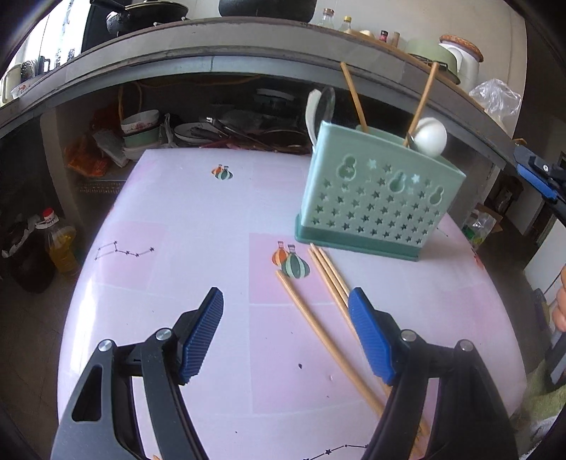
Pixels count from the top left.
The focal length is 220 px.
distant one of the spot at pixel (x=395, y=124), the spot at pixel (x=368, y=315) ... the spot at pixel (x=395, y=124)
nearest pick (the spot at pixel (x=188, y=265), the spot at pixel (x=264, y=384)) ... the spot at pixel (x=264, y=384)
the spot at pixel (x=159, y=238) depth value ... 0.226 m
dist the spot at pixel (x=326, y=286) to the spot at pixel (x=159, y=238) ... 0.198 m
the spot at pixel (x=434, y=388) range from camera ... 0.136 m
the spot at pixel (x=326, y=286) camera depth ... 0.221 m
